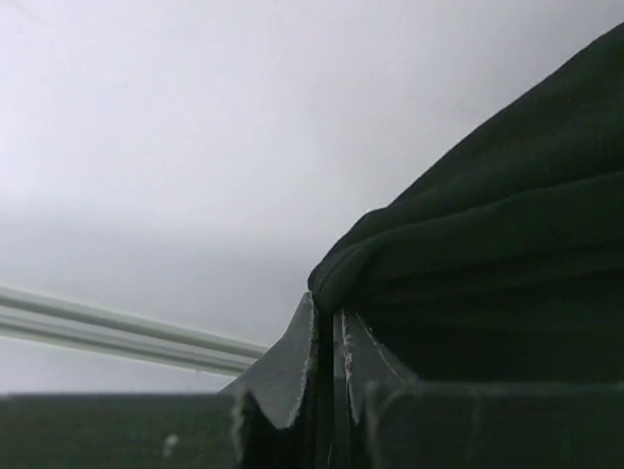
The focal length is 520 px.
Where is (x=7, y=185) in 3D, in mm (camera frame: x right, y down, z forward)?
(-218, -35, 382)

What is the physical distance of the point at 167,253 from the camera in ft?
1.528

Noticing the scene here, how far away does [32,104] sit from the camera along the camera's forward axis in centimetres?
34.0

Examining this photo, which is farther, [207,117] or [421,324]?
[207,117]

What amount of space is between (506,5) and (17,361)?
1.549ft

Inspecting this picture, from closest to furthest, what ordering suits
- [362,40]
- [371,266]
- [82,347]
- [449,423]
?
[449,423] → [371,266] → [362,40] → [82,347]

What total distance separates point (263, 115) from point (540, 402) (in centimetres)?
35.7

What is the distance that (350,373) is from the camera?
90 mm

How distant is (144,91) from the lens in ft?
1.130

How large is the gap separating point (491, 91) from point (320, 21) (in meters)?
0.149

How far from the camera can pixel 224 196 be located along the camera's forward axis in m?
0.426

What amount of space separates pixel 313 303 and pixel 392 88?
0.888ft

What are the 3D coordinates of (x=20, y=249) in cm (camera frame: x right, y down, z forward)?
(-23.6, 1.2, 43.1)

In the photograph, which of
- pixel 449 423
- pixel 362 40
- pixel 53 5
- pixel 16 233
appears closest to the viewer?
pixel 449 423

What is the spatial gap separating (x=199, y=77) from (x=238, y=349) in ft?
1.101

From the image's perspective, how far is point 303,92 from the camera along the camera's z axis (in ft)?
1.195

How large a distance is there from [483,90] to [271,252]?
23.4cm

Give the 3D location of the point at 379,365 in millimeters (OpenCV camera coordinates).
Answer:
(12, 24, 93)

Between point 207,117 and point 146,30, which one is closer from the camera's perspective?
point 146,30

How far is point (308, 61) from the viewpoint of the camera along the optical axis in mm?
346

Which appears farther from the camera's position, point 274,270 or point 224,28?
point 274,270

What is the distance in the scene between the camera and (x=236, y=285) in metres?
0.516

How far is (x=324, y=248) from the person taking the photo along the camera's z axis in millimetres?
497
